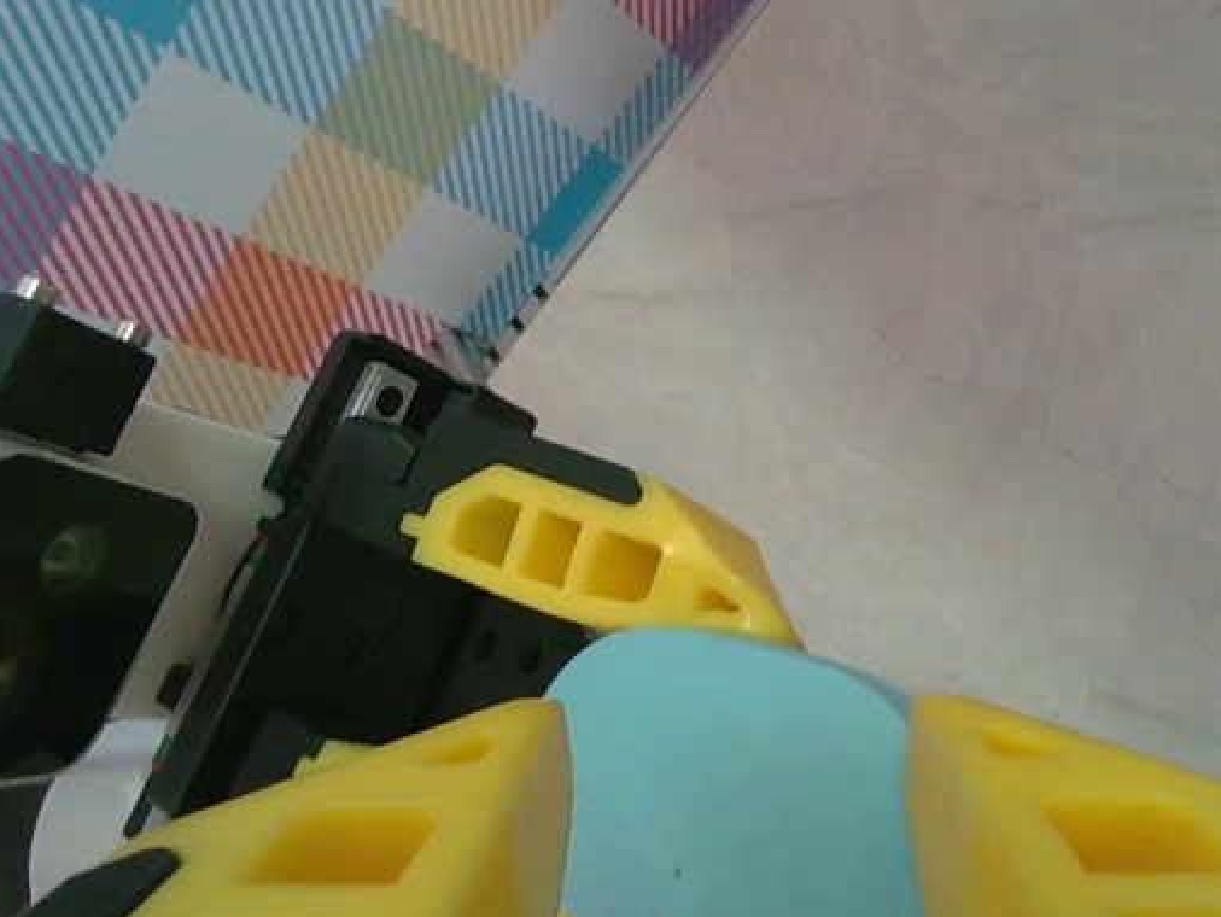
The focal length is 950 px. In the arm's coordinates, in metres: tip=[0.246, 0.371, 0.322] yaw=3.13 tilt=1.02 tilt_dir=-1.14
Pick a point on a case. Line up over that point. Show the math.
Case: pixel (727, 785)
Spot straight below the gripper: (839, 754)
Error right in the picture ≈ -0.014 m
Error up in the picture ≈ -0.003 m
Picture right, in the arm's axes = (cos(yaw), sin(yaw)) = (cos(3.13), sin(3.13)) = (-1.000, 0.012)
Picture up, in the arm's axes = (-sin(yaw), cos(yaw)) = (-0.012, -1.000)
Move = error right × picture right + error up × picture up = -0.014 × (-1.000, 0.012) + (-0.003) × (-0.012, -1.000) = (0.014, 0.003) m
Target = tip + move = (0.246, 0.371) + (0.014, 0.003) = (0.260, 0.374) m
Distance to move = √(0.014² + 0.003²) = 0.014 m
Lined up before moving (within 0.02 m)? 0.014 < 0.02, so yes
